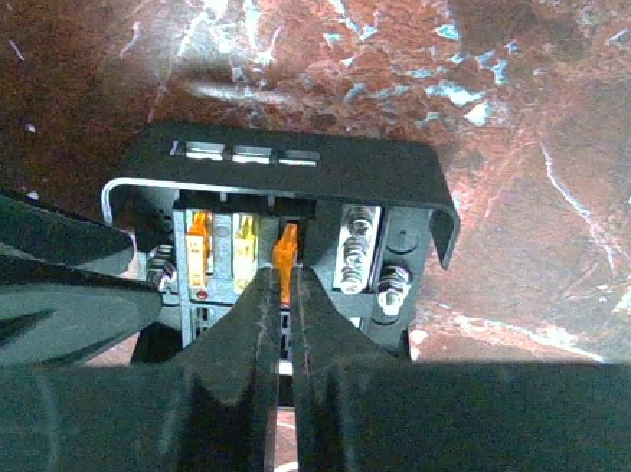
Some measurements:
What is the distance between the camera and pixel column 427, row 12? Report lengths in m. Number only.
0.137

What is the depth value of pixel column 192, row 107? Report lengths in m. Number only.
0.154

Give me the depth of pixel column 337, row 315. Report lengths in m. Number only.
0.104

Depth estimate for pixel column 247, row 30, please. Report lengths in m. Number only.
0.141

Range to pixel column 422, row 197? Report lengths in m. Number only.
0.139

What's the distance to pixel column 370, row 108 from the camera position? Report lengths in m. Number only.
0.153

How far is it from pixel column 427, row 12 over to pixel column 337, row 315? Report lengths in m. Number only.
0.080

Would you say pixel column 19, row 310 lies more than 0.3 meters from where the camera is? (Y/N)
N.

